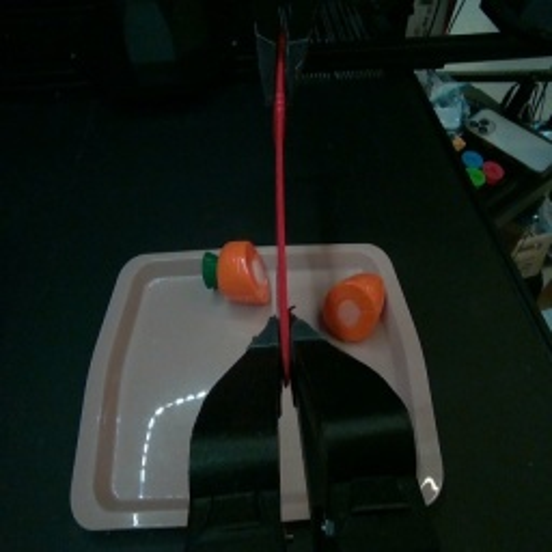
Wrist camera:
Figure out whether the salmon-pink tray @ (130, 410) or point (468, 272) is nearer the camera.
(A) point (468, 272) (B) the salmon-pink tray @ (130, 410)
(B) the salmon-pink tray @ (130, 410)
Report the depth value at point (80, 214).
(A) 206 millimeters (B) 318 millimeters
(B) 318 millimeters
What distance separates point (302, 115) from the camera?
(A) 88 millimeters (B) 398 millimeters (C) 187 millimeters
(B) 398 millimeters
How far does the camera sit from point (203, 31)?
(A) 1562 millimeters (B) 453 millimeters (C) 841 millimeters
(B) 453 millimeters
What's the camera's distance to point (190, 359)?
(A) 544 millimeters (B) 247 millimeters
(B) 247 millimeters
